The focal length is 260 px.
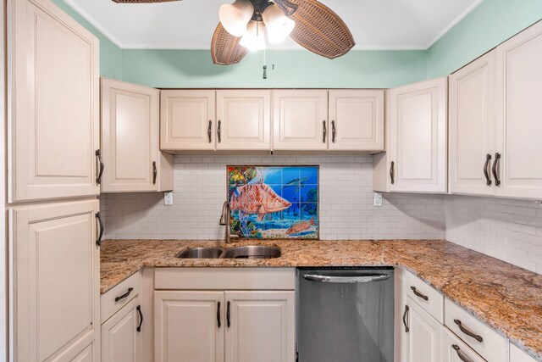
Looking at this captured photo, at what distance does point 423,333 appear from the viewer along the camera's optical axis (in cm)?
149

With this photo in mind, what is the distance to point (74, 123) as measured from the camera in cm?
108

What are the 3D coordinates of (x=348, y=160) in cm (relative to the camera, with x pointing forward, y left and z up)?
(238, -70, 18)

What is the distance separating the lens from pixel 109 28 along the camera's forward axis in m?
2.05

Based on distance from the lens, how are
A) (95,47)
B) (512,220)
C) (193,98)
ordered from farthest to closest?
1. (193,98)
2. (512,220)
3. (95,47)

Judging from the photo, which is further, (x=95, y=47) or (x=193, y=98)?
(x=193, y=98)

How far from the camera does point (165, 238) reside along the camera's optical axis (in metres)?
2.39

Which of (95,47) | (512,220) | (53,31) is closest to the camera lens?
(53,31)

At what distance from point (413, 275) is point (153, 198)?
2.12 metres

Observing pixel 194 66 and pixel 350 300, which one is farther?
pixel 194 66

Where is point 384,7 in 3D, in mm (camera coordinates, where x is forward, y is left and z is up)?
(1770, -767, 1169)

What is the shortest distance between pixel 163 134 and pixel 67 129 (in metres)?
1.07

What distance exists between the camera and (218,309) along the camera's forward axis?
174 centimetres

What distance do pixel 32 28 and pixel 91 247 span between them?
88 cm

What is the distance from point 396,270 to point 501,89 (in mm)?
1198

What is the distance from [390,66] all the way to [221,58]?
1527mm

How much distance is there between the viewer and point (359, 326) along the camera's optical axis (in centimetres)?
175

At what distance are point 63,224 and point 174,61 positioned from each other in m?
1.75

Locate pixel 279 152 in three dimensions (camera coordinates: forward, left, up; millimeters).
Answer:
(2234, -76, 245)

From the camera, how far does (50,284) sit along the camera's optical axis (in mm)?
962

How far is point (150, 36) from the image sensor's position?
2.15m

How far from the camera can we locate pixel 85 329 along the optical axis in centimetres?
119

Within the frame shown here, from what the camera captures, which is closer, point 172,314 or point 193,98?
point 172,314
